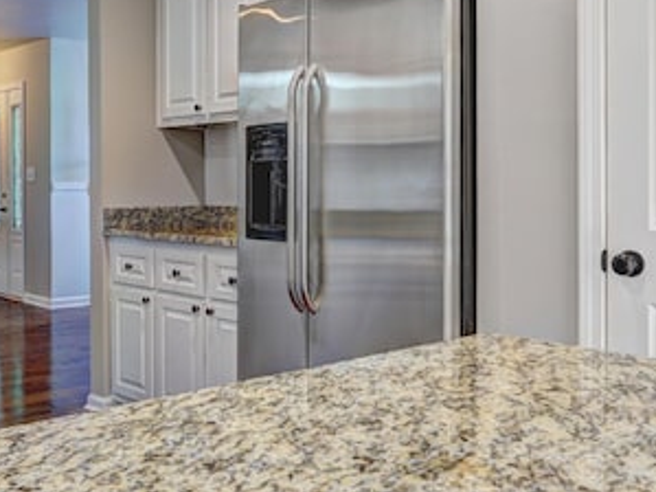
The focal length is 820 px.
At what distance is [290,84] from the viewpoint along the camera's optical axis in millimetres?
2840

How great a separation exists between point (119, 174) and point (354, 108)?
1.76 meters

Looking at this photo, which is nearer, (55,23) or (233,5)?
(233,5)

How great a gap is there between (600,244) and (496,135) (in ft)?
1.39

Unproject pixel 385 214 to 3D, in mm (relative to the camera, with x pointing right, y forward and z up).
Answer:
(169, 2569, 101)

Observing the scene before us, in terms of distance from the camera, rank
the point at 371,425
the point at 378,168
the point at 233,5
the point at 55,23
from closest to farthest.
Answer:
the point at 371,425, the point at 378,168, the point at 233,5, the point at 55,23

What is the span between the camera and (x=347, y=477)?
2.19 feet

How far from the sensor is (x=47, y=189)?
7147mm

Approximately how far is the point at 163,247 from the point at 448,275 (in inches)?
64.1

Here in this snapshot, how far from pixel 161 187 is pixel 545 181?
2338mm

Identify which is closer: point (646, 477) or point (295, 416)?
point (646, 477)

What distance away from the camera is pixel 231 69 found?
3.72m

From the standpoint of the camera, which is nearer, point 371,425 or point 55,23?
point 371,425

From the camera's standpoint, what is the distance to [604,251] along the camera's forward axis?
2223mm

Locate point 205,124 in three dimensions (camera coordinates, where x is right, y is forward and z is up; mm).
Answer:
(-597, 3918, 591)

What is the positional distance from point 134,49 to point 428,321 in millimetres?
2336

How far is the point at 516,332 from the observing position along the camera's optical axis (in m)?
2.41

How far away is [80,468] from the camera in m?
0.66

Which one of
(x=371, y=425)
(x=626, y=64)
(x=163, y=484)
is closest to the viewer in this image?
(x=163, y=484)

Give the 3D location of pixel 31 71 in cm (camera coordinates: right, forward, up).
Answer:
(-276, 731, 163)

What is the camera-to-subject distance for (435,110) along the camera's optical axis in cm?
241

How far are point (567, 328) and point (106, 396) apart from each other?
2498mm

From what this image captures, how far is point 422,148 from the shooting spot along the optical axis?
2451mm
